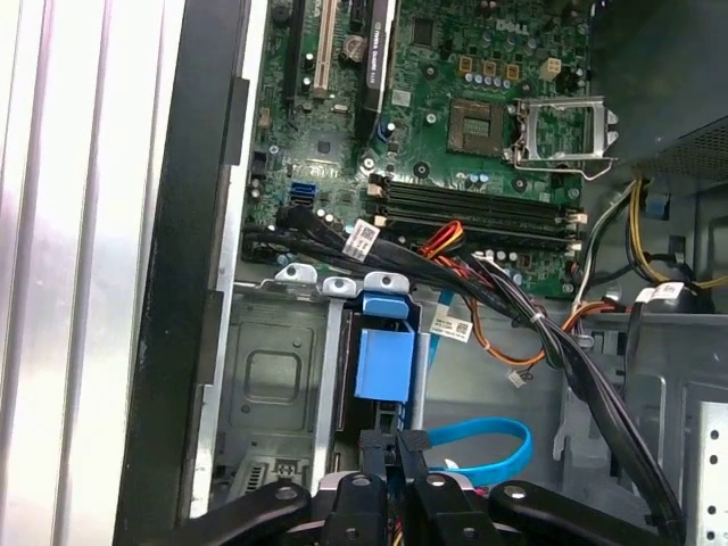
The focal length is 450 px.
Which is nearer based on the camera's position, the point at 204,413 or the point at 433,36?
the point at 204,413

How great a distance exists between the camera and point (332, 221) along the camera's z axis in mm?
310

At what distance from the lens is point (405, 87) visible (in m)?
0.327

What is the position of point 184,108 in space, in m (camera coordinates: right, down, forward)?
(-0.059, -0.057, 0.151)

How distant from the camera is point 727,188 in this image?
13.42 inches

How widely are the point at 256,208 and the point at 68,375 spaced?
17.1 centimetres

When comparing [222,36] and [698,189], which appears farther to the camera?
[698,189]

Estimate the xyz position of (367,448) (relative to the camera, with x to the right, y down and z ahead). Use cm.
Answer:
(0.2, 5.6, 14.7)

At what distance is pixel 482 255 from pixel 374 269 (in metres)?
0.096

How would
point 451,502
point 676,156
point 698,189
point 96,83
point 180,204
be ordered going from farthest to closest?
1. point 698,189
2. point 96,83
3. point 676,156
4. point 180,204
5. point 451,502

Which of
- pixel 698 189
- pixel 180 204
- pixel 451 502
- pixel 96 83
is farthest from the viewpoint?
pixel 698 189

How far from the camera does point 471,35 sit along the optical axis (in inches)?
13.21

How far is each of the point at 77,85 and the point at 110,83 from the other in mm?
22

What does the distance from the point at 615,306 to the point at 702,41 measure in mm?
160

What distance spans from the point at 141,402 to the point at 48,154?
0.254m

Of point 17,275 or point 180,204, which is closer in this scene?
point 180,204

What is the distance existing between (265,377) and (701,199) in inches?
14.42

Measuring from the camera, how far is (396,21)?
0.254 m

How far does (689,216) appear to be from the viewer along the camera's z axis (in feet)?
1.179

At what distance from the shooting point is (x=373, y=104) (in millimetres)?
254

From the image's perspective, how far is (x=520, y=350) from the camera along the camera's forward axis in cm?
33.4

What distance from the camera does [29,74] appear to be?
0.309 meters

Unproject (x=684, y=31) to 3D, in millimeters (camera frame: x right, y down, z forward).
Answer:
(193, -147, 267)
